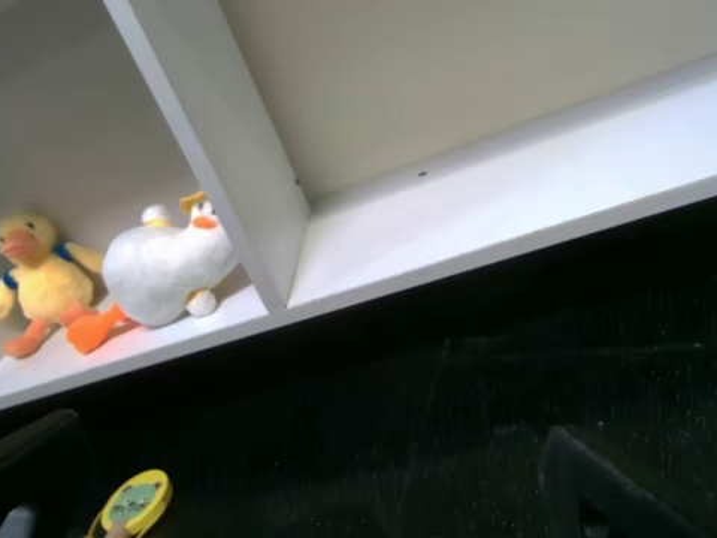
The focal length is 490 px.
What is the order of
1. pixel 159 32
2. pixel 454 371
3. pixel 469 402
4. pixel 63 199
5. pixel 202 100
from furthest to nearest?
pixel 63 199 → pixel 454 371 → pixel 469 402 → pixel 202 100 → pixel 159 32

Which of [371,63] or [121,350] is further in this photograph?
[371,63]

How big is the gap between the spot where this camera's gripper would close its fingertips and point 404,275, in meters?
0.22

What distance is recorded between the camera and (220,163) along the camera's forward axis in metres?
0.30

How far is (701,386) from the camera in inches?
11.03

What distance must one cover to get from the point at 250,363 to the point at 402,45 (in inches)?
12.48

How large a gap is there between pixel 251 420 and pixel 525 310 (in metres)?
0.23

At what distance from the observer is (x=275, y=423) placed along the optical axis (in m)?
0.37

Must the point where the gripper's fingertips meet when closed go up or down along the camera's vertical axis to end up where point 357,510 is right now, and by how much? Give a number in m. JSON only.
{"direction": "down", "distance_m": 0.110}

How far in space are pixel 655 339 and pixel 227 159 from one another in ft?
0.96

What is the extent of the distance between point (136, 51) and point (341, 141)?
23.7cm

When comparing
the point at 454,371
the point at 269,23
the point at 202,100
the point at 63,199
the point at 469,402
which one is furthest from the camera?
the point at 63,199

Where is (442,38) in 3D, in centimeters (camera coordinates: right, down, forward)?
(7.2, -19.9, 43.0)

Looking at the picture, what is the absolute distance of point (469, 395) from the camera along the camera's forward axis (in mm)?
332

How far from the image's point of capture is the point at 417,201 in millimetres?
402

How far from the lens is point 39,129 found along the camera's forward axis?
42.4cm

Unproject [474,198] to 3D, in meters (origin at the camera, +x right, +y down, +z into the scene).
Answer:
(0.084, -0.052, 0.369)

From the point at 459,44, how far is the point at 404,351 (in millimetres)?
269

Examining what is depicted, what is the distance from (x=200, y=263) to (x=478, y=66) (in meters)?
0.30

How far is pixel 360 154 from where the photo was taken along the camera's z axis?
1.562 ft

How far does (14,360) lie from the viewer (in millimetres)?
425

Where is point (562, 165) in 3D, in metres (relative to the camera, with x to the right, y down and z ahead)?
(0.145, -0.074, 0.362)

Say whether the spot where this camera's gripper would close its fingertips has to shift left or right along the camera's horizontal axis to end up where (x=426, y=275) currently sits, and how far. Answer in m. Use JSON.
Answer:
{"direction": "right", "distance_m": 0.049}

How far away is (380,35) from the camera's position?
426 mm

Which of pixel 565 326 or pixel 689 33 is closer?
pixel 565 326

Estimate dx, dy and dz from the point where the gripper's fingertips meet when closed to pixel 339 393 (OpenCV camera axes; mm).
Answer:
(-7, 64, 276)

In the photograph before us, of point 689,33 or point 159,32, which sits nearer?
point 159,32
